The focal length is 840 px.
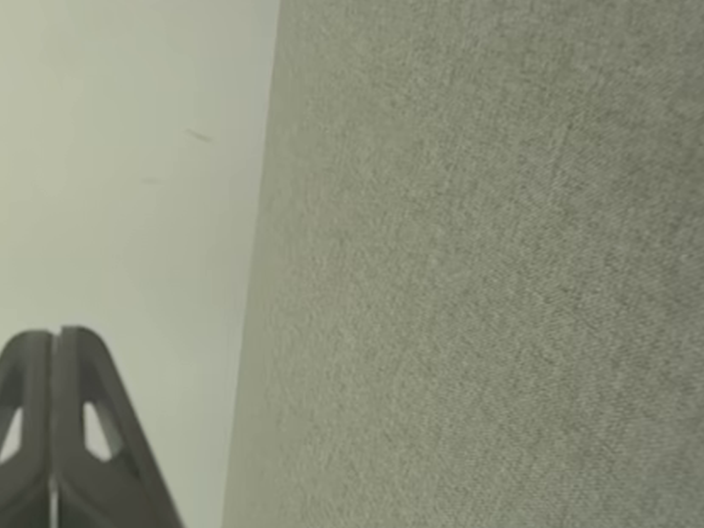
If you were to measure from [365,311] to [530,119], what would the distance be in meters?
0.112

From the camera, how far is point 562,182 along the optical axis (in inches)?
8.89

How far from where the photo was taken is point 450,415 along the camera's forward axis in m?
0.271

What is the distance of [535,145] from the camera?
236mm

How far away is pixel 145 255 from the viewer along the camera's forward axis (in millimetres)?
585

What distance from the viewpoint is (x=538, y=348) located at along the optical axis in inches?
9.14

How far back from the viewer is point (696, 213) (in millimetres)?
191

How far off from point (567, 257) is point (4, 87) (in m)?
0.416

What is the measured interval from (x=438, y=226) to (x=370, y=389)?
0.239ft

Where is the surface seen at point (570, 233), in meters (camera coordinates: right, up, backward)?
(0.049, 0.007, -0.223)

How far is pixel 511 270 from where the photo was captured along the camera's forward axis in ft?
0.800

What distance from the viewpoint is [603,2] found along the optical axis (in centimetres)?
21.5

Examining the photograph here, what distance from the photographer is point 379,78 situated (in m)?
0.326

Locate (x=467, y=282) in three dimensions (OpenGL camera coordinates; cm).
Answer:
(3.1, -0.6, -26.4)

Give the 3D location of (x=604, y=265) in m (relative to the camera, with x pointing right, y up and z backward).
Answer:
(0.054, -0.001, -0.213)

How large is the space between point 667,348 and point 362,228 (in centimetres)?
15.4
